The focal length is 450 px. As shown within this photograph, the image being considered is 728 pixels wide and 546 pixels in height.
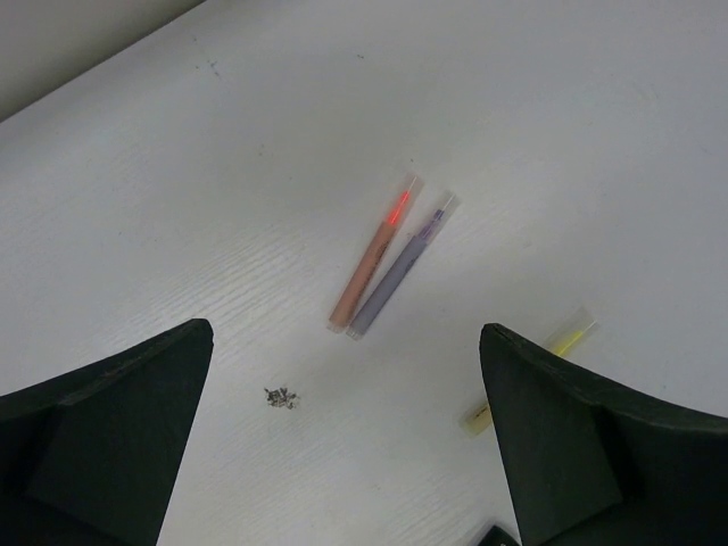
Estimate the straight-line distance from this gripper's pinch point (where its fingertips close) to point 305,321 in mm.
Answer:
156

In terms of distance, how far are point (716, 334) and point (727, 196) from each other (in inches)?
4.00

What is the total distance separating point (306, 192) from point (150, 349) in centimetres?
20.8

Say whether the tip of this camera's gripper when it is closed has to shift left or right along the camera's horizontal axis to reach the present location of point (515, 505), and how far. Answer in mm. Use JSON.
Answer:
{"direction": "right", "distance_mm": 47}

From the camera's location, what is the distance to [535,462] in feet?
0.34

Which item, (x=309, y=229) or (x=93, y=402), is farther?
(x=309, y=229)

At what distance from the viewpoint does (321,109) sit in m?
0.31

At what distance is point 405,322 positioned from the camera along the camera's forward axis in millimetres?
305

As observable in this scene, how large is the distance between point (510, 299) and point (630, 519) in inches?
9.83

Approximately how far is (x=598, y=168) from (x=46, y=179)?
384 mm

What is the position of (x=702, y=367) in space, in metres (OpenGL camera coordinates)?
(0.245, -0.063, -0.314)

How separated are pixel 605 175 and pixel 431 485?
25.0cm

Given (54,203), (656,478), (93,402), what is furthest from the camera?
(54,203)

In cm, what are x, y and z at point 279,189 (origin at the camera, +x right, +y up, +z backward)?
(-5.5, 6.2, -30.4)

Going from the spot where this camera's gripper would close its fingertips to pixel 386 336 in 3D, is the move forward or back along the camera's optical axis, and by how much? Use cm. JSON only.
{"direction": "forward", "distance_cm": 15.4}

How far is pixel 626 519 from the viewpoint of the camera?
70 millimetres

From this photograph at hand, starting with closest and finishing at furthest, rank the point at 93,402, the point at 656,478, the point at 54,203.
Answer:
1. the point at 656,478
2. the point at 93,402
3. the point at 54,203

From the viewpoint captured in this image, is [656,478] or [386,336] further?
[386,336]

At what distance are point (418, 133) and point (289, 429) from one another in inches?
8.72

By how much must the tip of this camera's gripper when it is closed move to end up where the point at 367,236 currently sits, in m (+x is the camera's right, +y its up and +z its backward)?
(0.011, 0.047, -0.157)

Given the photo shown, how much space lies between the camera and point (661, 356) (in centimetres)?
31.3

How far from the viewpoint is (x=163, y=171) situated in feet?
0.99

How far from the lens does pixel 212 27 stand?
12.05 inches

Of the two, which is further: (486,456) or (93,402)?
(486,456)

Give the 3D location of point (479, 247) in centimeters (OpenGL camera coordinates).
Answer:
(8.4, 2.3, -31.0)

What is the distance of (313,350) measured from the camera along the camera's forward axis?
0.30 m

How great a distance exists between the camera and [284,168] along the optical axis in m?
0.30
